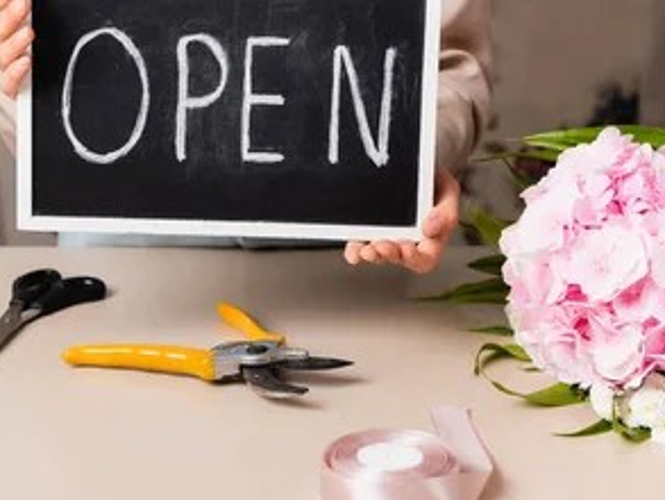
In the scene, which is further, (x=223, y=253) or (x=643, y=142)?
(x=223, y=253)

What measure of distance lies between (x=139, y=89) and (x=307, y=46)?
128mm

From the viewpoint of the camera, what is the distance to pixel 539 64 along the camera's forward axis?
218cm

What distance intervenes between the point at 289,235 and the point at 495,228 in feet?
0.53

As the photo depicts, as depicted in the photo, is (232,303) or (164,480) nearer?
(164,480)

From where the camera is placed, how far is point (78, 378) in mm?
1063

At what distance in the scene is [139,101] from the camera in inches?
44.1

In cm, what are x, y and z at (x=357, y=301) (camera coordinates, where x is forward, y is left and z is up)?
(126, -2, -4)

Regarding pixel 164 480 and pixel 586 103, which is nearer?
pixel 164 480

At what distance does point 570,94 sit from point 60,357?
1.27m

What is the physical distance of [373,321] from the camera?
1.21 m

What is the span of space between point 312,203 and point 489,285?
16 centimetres

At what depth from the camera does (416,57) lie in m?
1.10

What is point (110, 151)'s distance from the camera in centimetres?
112

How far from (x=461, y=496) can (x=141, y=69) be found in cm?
42

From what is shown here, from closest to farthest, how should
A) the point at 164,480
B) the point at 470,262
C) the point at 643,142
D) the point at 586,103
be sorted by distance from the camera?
the point at 164,480, the point at 643,142, the point at 470,262, the point at 586,103

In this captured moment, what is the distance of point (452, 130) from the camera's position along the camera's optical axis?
1.31 m

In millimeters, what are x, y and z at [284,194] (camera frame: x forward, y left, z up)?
(1131, 36, 41)

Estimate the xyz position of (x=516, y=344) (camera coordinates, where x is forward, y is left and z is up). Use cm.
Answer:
(113, -14, -7)

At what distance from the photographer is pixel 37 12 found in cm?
110

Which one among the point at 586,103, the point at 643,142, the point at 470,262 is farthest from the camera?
the point at 586,103

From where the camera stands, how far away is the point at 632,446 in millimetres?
979

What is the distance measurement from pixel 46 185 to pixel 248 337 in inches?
7.5
